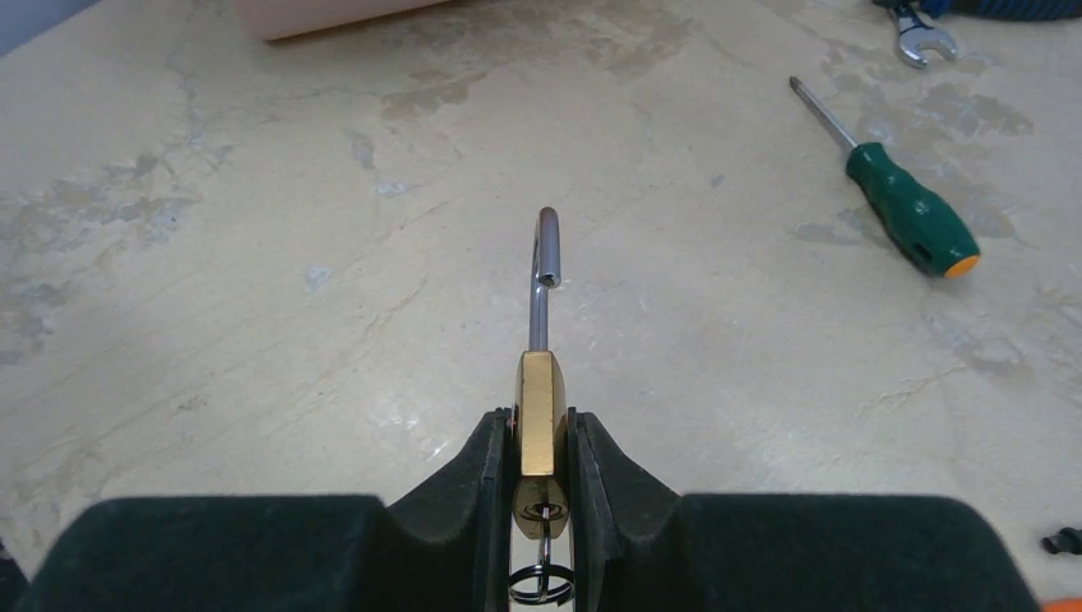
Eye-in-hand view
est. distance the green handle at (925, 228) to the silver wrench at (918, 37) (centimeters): 17.4
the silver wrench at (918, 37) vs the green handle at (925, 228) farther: silver wrench
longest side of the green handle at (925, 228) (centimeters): 8.7
